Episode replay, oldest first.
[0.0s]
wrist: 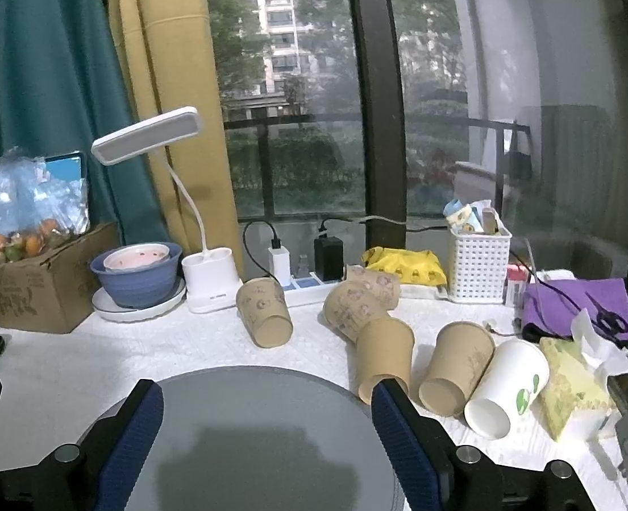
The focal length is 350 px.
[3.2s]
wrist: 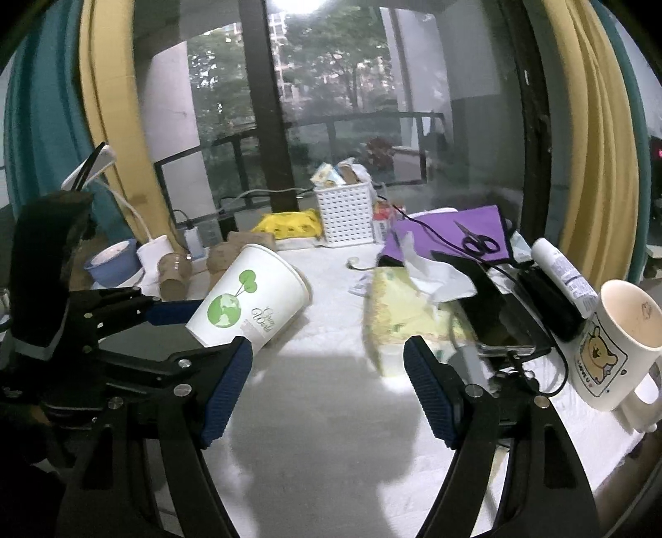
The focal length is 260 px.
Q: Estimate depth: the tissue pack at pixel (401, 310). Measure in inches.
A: 8.9
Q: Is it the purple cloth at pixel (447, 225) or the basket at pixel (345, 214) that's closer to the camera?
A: purple cloth
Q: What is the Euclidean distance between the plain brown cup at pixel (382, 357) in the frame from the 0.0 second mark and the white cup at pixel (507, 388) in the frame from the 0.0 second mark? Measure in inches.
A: 5.1
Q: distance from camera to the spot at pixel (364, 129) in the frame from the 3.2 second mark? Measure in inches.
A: 23.1
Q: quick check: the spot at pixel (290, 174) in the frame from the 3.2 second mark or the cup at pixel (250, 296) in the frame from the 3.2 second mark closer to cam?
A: cup at pixel (250, 296) in the frame from the 3.2 second mark
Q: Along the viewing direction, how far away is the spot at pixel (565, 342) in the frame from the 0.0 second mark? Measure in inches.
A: 12.8
